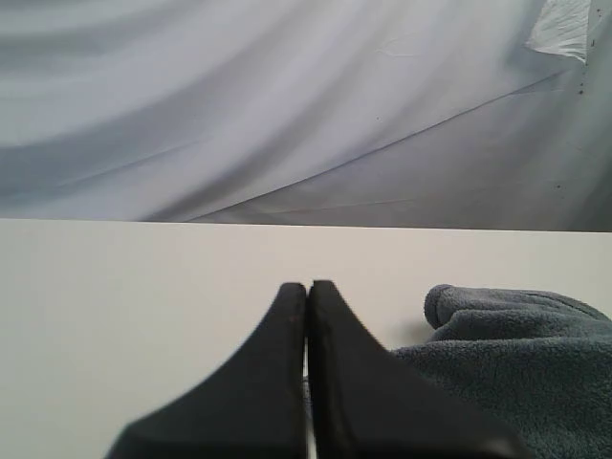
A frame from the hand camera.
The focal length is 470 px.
Prompt: Could you estimate how far the spot at <137, 232> is from the camera?
Response: 40.9 centimeters

Prompt: Could you estimate how far the spot at <458, 145> is from the camera?
Response: 76.1 centimeters

Prompt: Could you estimate how far the spot at <564, 354> is from the camera?
Response: 20.5 centimeters

